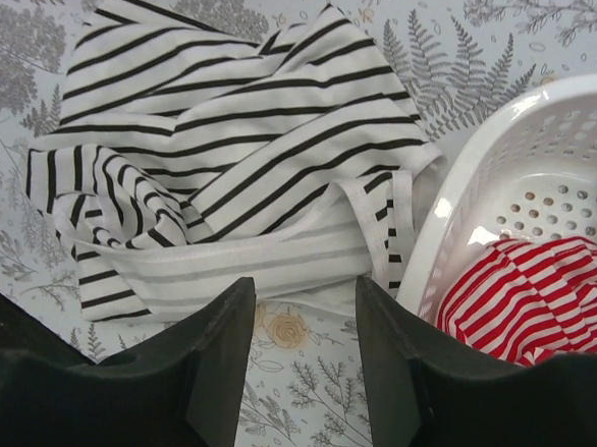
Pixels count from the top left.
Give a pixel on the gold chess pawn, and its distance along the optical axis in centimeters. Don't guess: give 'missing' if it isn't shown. missing
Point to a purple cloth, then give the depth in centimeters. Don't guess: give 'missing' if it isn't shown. missing
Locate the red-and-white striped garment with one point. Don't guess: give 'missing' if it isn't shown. [532, 291]
